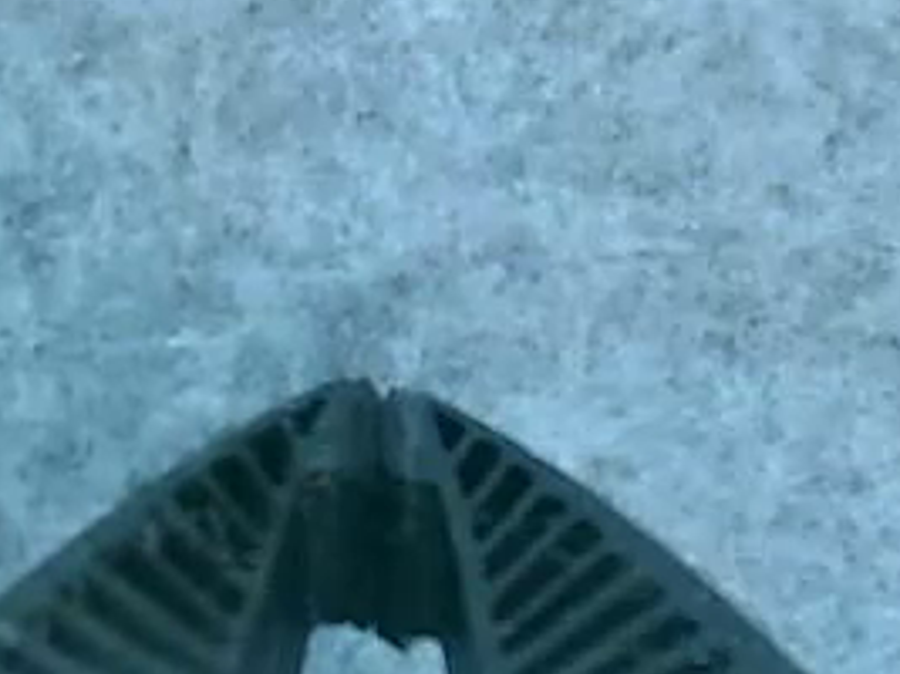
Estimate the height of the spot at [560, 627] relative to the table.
About 0.038 m
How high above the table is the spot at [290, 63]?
About 0.000 m
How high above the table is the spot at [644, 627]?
About 0.038 m
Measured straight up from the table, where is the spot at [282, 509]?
About 0.031 m
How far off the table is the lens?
About 0.139 m
